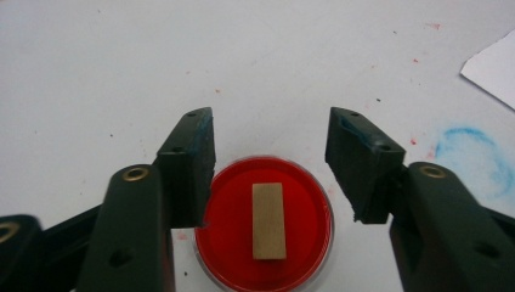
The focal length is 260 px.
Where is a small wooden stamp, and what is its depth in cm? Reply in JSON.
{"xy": [267, 219], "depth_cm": 12.4}
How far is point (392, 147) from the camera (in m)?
0.078
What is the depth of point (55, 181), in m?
0.180
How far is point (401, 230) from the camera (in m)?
0.074
